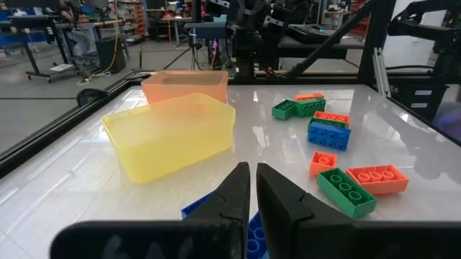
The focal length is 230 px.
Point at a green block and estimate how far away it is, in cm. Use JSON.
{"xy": [354, 200], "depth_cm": 25.8}
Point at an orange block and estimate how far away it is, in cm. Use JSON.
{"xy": [322, 162], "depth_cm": 33.2}
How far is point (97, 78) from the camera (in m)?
2.886
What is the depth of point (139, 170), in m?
0.313
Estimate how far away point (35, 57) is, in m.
3.565
